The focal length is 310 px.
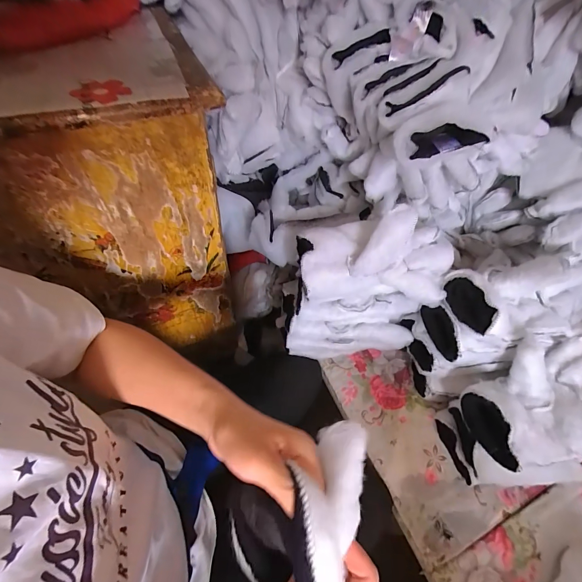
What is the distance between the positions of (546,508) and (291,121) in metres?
0.718

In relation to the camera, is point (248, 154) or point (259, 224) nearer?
point (248, 154)

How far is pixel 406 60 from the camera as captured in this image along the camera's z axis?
40.0 centimetres

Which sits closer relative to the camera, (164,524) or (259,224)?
(164,524)

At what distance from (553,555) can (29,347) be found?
692 mm

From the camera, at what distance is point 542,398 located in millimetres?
448

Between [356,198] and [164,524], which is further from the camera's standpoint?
[356,198]

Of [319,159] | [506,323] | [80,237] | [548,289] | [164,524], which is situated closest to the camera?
[164,524]

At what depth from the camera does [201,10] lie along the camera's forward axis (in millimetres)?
426

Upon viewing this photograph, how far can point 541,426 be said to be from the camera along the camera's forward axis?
42.5cm

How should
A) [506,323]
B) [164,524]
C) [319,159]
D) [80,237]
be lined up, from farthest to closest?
1. [319,159]
2. [506,323]
3. [80,237]
4. [164,524]

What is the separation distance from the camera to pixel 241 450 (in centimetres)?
23.0

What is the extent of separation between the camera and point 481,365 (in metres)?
0.494

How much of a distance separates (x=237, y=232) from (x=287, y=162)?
0.175 metres

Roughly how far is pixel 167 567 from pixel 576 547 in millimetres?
547

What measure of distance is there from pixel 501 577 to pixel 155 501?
0.475 meters

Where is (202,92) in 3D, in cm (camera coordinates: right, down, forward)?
(-8.7, -19.5, 30.9)

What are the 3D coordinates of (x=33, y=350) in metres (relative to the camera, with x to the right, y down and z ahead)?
(-0.218, 0.051, 0.267)

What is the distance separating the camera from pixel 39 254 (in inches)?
14.88

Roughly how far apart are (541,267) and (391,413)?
32.0 centimetres

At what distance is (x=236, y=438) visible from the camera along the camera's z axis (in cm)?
23.4

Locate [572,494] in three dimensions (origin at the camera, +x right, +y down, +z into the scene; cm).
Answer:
(43.8, 31.6, 48.9)

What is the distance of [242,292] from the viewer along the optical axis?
0.678 metres
